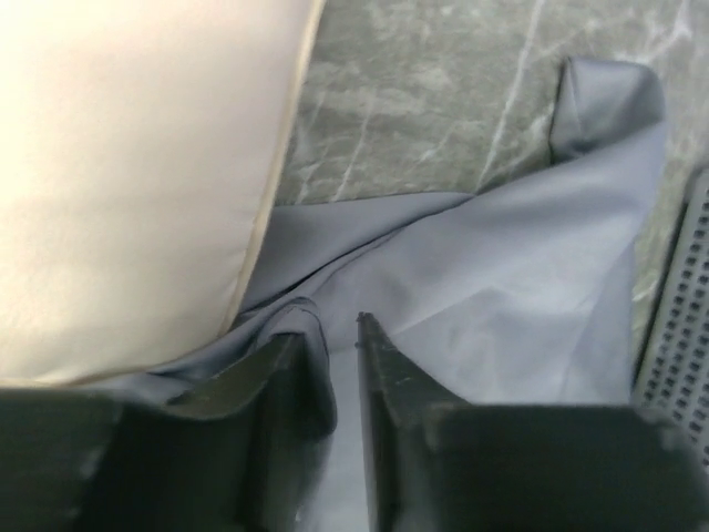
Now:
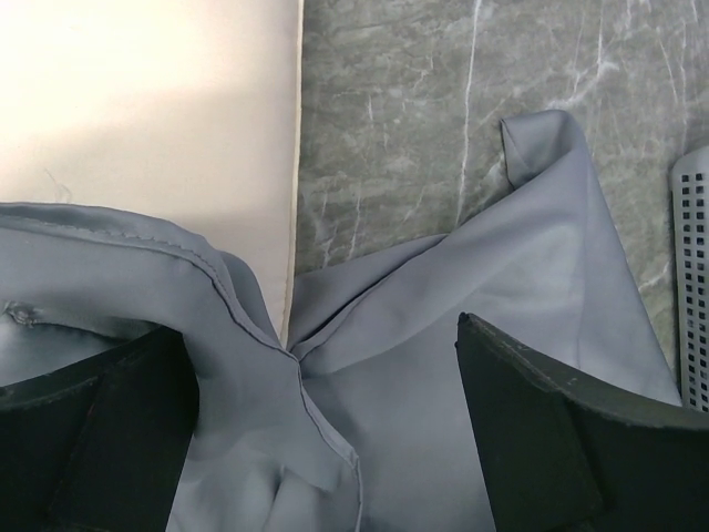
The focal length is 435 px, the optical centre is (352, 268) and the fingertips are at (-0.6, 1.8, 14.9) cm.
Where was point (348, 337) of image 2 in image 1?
[325, 310]
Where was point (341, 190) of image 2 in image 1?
[347, 92]
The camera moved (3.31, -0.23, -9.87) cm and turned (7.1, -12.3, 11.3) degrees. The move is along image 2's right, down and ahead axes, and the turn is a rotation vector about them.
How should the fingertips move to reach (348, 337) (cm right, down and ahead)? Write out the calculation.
In image 1: (325, 310)
Lens distortion: small
Corrected for the turn = (325, 310) rotated by (-7.1, 12.3, -11.3) degrees = (433, 361)
Parallax in x = 433 - 348 = 85 px
Pixels from centre = 433 - 352 = 81 px
Depth = (focal length × move right - pixels from centre × move ahead) / parallax = (435 × 3.31 - 81 × (-9.87)) / 85 = (1439.85 - (-799.47)) / 85 = 2239.32 / 85 = 26.3 cm
Right of the camera = (x - centre x) × depth / focal length = (348 - 352) × 26.3 / 435 = -0.2 cm
Down from the camera = (y - centre y) × depth / focal length = (337 - 268) × 26.3 / 435 = 4.2 cm
From the fingertips = (right, down, depth) - fingertips = (-0.2, 4.2, 26.3) - (-0.6, 1.8, 14.9) = (0.4, 2.4, 11.4) cm
Is that point where the fingertips would close? no
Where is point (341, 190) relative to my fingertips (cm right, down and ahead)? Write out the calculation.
In image 1: (347, 92)
Lens distortion: small
Corrected for the turn = (347, 92) rotated by (-7.1, 12.3, -11.3) degrees = (411, 145)
Parallax in x = 411 - 341 = 70 px
Pixels from centre = 411 - 352 = 59 px
Depth = (focal length × move right - pixels from centre × move ahead) / parallax = (435 × 3.31 - 59 × (-9.87)) / 70 = (1439.85 - (-582.33)) / 70 = 2022.18 / 70 = 28.9 cm
Right of the camera = (x - centre x) × depth / focal length = (341 - 352) × 28.9 / 435 = -0.7 cm
Down from the camera = (y - centre y) × depth / focal length = (190 - 268) × 28.9 / 435 = -5.2 cm
From the fingertips = (right, down, depth) - fingertips = (-0.7, -5.2, 28.9) - (-0.6, 1.8, 14.9) = (-0.1, -7.0, 14.0) cm
Is that point where the fingertips would close? no
